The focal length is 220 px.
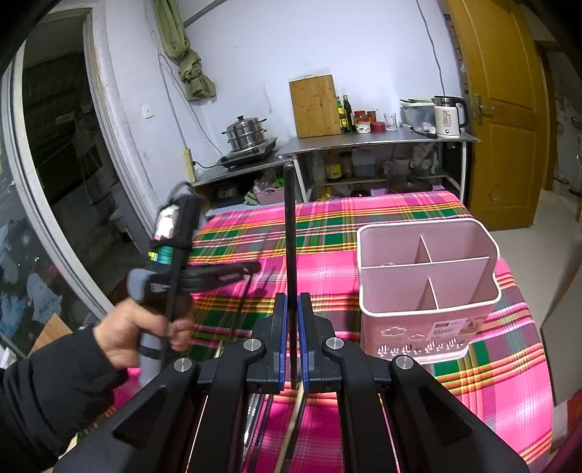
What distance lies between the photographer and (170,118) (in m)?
1.17

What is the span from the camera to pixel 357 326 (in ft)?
0.94

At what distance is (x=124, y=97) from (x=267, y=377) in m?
1.50

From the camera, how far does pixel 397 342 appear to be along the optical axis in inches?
7.80

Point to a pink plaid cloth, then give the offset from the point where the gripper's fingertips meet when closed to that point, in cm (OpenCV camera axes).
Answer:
(327, 267), offset (6.7, 0.4, 26.9)

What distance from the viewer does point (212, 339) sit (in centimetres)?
32.8

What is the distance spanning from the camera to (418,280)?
0.20 m

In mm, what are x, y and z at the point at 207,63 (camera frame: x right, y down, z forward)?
(-643, -1422, 1233)

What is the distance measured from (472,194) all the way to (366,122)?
86.2 centimetres

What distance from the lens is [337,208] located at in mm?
567

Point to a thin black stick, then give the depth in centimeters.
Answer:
(289, 237), 10.1 centimeters

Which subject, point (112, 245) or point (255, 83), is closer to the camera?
point (255, 83)

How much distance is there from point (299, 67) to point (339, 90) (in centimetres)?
33.0

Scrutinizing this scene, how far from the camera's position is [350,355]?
7.3 centimetres

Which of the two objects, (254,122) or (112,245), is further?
(112,245)

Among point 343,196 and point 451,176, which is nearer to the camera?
point 451,176

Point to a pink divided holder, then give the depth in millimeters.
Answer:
(426, 277), 196 millimeters

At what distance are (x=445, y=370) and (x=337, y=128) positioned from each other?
1.50m

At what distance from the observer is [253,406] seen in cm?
22.4

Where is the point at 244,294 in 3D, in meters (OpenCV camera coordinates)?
(-0.082, 0.090, 0.396)
